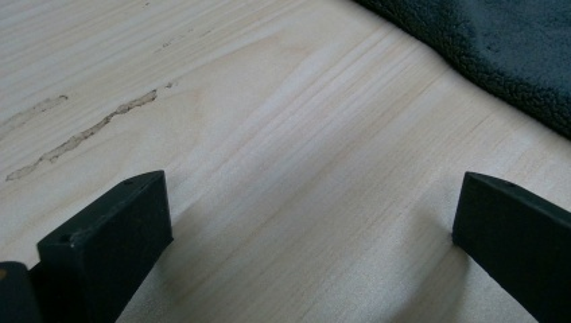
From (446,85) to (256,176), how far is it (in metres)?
0.092

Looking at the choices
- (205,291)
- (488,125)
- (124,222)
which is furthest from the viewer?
(488,125)

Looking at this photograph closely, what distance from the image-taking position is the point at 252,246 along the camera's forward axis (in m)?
0.095

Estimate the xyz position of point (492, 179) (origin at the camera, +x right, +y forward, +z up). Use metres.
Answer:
(0.055, 0.077, -0.005)

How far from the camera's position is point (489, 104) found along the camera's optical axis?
0.122 meters

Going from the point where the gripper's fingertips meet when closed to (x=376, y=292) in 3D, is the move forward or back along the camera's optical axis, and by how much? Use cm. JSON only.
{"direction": "back", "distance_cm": 2.4}

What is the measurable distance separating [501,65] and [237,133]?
0.372ft

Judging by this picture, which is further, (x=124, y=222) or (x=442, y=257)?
(x=442, y=257)

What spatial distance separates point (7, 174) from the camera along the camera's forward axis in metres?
0.106

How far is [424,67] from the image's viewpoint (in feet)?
0.430

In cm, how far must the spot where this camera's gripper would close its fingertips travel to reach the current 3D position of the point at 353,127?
2.8

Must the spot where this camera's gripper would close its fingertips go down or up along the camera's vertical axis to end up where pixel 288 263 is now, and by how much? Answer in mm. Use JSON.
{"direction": "down", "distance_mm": 25}

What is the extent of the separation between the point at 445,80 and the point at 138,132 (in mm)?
131

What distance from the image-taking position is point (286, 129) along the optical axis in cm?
11.6

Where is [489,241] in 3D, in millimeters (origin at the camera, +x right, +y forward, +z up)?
(52, 74, -20)

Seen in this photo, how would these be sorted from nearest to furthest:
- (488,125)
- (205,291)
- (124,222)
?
(124,222), (205,291), (488,125)

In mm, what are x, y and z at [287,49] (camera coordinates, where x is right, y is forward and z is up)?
(1, 136, 52)

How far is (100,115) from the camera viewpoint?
0.387 feet

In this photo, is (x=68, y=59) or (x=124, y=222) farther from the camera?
(x=68, y=59)

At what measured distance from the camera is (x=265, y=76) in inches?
5.04

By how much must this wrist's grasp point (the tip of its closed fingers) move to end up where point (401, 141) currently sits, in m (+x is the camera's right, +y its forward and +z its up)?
(0.036, 0.000, 0.015)

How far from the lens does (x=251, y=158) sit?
0.110 m

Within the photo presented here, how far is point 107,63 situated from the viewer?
0.131 metres

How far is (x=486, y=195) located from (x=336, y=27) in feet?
0.343

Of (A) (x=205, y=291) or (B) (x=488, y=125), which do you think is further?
(B) (x=488, y=125)

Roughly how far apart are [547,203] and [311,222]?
2.41 inches

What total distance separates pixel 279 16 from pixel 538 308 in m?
0.145
